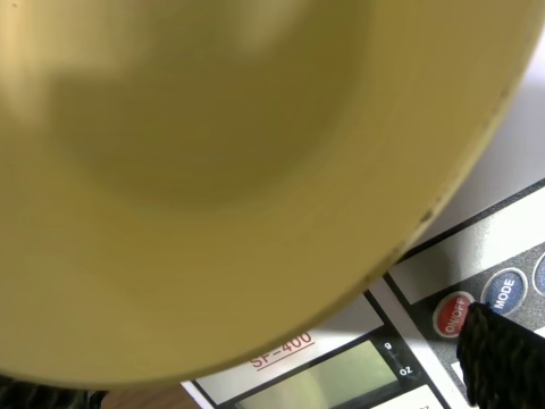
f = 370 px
What's the along-axis gap between the gripper tips and the pale yellow bowl at column 195, row 155? No need to be exact.
Answer: 2 cm
In a straight line, how far is the scale at column 530, row 248 from the fingertips? No need to be exact.
Answer: 7 cm
Looking at the gripper, is the pale yellow bowl at column 195, row 155 off to its left or its right?
Answer: Left
In the gripper's frame of reference, is the pale yellow bowl at column 195, row 155 up or down from the jaws' axis, and how much? No need to be exact.
Answer: Up by 4 cm
